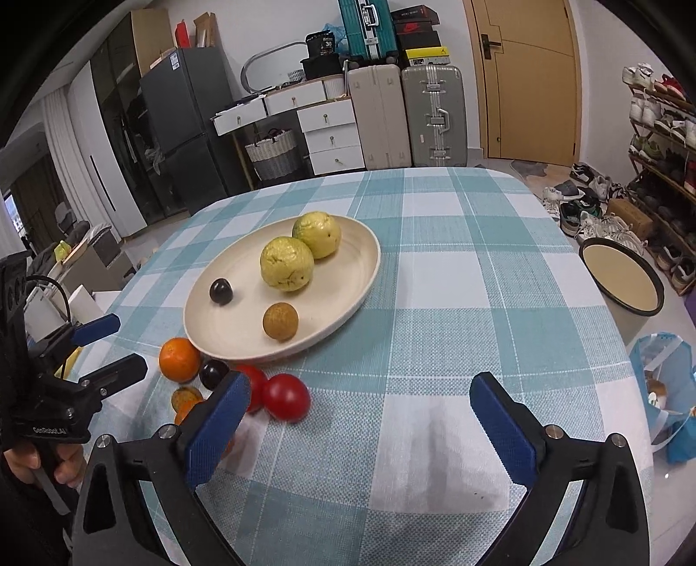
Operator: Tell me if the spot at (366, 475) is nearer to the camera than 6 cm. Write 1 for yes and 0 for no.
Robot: 0
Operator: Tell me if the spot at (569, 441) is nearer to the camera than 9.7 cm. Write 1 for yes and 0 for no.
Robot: 1
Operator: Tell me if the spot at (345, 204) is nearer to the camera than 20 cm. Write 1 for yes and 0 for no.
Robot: 0
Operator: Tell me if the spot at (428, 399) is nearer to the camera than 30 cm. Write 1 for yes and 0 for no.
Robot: 1
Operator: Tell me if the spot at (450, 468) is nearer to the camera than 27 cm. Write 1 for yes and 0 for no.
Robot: 1
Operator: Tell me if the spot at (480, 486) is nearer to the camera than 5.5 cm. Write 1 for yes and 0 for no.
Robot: 0
